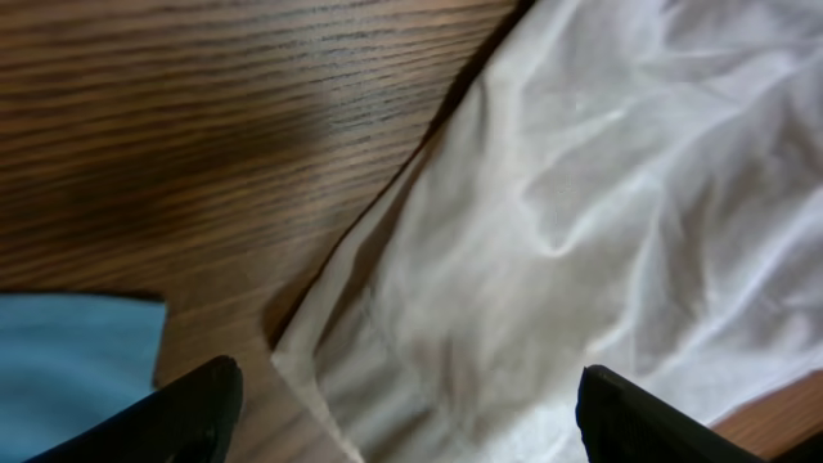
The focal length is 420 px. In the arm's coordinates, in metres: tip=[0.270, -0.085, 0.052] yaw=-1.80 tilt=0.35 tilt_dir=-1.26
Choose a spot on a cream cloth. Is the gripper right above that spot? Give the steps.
Cream cloth: pixel (593, 230)
Where the gripper would land: (362, 286)
Offset right in the image ≈ 0.097 m
Offset up in the image ≈ 0.012 m
Image right, in the arm's axes = (cos(yaw), sin(yaw)) = (cos(-1.80), sin(-1.80)) = (-0.227, -0.974)
Image up, in the arm's axes = (-sin(yaw), cos(yaw)) = (0.974, -0.227)
Move = offset right × image right + offset up × image up = 0.097 × (-0.227, -0.974) + 0.012 × (0.974, -0.227) = (-0.010, -0.097) m
New position = tip + move = (0.270, -0.085) + (-0.010, -0.097) = (0.260, -0.182) m
Length of the move = √((-0.010)² + (-0.097)²) = 0.098 m
Lined up (within 0.02 m)? 0.098 ≥ 0.02, so no
